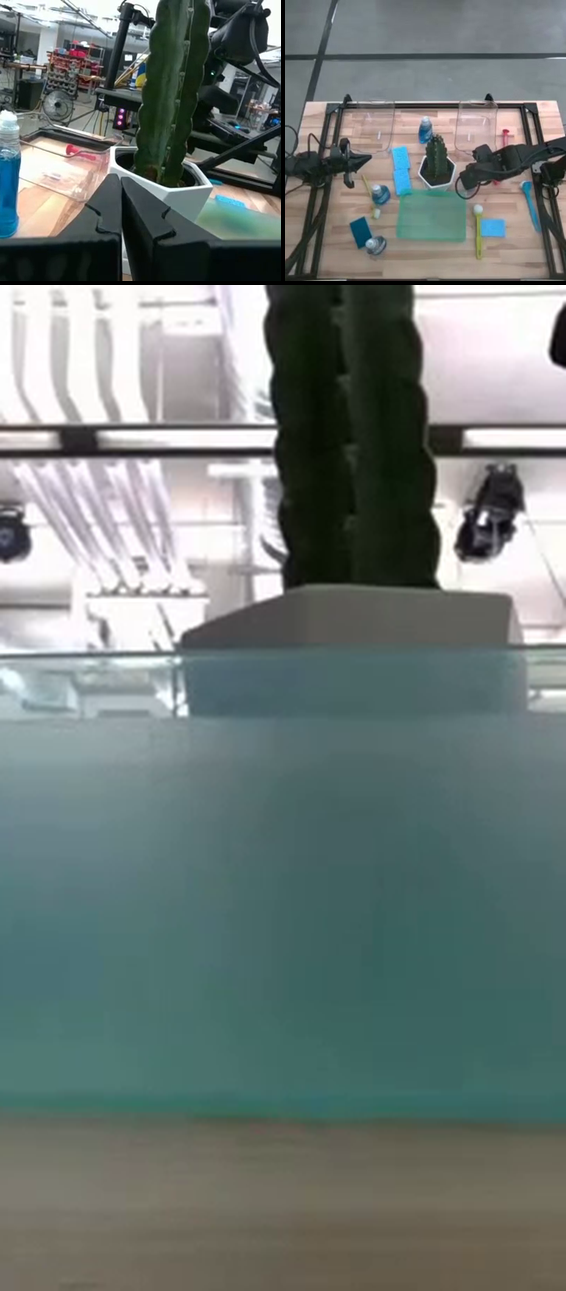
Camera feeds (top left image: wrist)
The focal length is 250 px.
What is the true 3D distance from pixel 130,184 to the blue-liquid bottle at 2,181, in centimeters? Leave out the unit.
25.4
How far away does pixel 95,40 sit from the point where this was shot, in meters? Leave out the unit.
3.913
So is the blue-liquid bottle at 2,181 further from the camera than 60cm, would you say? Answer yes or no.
no
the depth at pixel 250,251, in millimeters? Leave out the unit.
39
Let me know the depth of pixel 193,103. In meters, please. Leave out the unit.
0.297
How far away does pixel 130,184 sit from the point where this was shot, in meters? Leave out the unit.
0.096
